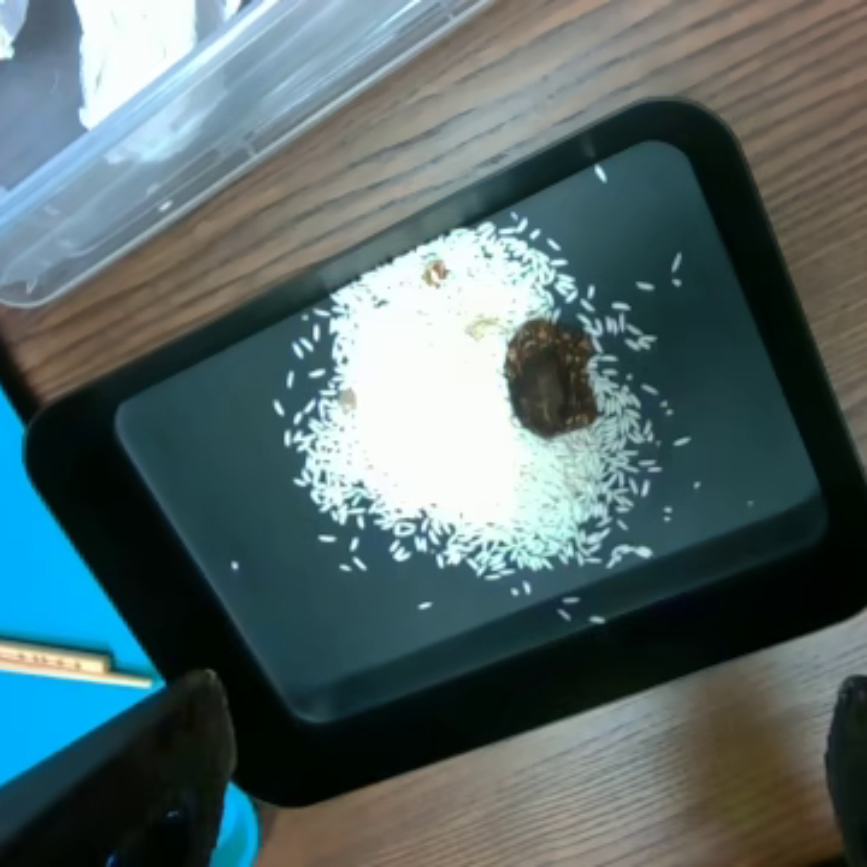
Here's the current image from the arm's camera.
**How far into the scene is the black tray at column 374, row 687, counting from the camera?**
346 mm

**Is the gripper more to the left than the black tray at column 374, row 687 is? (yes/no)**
No

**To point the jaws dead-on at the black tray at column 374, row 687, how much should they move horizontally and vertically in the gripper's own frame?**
Left: 68 mm, then down: 176 mm

